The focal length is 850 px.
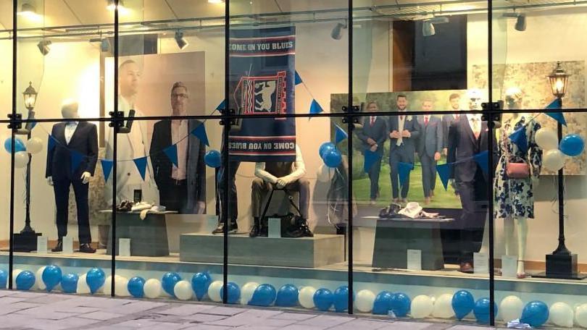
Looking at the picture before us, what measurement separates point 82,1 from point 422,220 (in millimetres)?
5193

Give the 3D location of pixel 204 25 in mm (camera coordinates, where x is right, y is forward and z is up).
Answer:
(-1067, 10211, 1677)

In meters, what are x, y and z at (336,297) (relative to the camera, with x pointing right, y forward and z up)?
(0.48, 9.36, -1.46)

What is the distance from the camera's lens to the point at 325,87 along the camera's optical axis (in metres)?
9.59

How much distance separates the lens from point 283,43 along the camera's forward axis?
9.87m

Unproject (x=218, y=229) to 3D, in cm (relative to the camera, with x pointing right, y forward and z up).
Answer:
(-89, 1007, -76)

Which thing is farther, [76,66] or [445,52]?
[76,66]

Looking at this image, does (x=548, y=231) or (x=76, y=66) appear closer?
(x=548, y=231)

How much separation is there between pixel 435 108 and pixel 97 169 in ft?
14.4

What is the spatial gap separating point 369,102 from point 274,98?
116cm

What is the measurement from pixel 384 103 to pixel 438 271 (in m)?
1.93

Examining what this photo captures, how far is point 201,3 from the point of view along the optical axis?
10266mm

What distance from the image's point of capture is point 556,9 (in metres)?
9.10

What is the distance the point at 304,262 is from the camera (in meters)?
9.61

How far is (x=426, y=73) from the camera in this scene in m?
9.24

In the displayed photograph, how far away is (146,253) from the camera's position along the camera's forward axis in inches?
413

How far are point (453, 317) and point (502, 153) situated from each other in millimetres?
1800

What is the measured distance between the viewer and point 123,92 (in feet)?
34.7

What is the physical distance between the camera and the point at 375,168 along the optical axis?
9438 mm

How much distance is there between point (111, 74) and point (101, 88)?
0.74 ft
